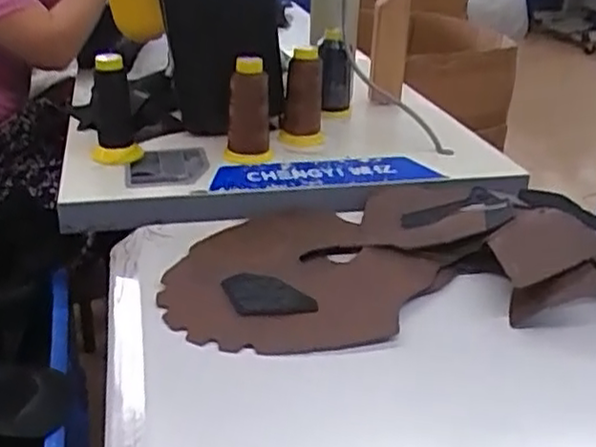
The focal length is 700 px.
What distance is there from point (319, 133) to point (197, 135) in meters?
0.153

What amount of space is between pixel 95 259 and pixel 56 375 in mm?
395

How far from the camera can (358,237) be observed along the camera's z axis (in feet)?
2.197

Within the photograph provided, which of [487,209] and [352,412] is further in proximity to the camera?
[487,209]

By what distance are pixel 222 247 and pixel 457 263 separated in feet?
0.706

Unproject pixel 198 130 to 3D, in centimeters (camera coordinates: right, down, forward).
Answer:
(-12.8, -11.9, 89.2)

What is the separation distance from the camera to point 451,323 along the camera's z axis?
1.892 ft

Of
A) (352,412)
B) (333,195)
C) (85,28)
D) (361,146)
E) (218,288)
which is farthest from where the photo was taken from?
(85,28)

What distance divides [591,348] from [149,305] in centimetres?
35.7

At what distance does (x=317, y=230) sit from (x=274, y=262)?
6.9 centimetres

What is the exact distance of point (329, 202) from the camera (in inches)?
29.00

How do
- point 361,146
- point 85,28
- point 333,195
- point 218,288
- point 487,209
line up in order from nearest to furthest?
point 218,288, point 487,209, point 333,195, point 361,146, point 85,28

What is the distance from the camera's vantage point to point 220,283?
0.597 m

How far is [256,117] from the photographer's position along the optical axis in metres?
0.798

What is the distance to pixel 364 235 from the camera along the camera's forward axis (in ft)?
2.210

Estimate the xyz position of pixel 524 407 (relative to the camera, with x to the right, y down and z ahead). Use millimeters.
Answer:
(171, 139, 539)

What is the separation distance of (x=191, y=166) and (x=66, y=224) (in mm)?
156

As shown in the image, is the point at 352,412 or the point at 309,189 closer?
the point at 352,412

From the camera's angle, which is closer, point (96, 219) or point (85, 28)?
point (96, 219)

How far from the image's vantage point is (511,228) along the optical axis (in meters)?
0.630

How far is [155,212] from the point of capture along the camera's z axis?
28.04 inches

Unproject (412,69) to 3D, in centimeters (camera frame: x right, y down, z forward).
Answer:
(28.8, -39.0, 179.3)

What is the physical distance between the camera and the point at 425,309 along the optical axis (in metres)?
0.586
